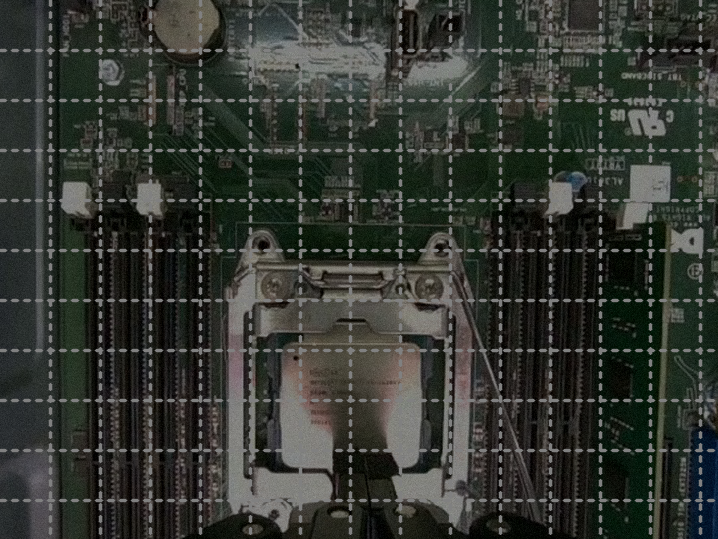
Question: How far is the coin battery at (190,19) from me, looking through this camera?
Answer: 15.2 centimeters

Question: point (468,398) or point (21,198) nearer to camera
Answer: point (21,198)

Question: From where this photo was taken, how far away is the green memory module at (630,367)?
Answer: 14.9 centimeters

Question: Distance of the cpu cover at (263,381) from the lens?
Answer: 16.0 centimeters

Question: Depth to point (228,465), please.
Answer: 16.2 centimeters

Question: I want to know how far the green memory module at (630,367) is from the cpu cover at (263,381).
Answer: 10.5 centimeters

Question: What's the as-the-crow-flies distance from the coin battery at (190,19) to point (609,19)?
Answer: 12.9 centimeters

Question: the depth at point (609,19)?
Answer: 16.7 centimeters

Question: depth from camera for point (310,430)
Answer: 15.7 centimeters

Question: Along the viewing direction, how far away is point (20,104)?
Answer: 14.1 centimeters

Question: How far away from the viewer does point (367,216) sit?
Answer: 16.4 centimeters

